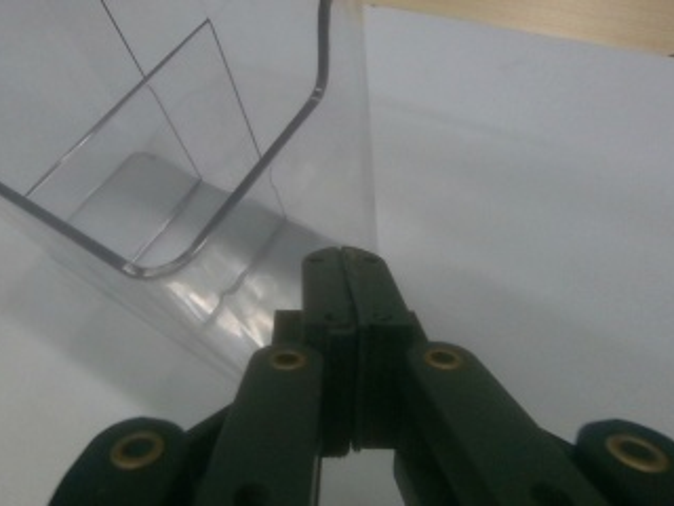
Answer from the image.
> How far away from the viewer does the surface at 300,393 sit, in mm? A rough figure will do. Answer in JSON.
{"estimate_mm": 62}
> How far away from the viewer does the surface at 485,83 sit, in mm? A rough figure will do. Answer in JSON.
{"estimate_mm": 200}
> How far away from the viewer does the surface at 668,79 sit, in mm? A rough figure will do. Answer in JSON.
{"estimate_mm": 190}
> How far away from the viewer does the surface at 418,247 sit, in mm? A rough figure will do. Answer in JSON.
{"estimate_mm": 162}
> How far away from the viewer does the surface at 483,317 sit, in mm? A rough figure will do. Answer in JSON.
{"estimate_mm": 147}
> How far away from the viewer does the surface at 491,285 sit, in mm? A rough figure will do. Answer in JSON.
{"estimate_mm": 152}
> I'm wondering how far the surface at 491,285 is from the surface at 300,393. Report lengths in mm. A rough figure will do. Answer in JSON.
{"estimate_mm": 105}
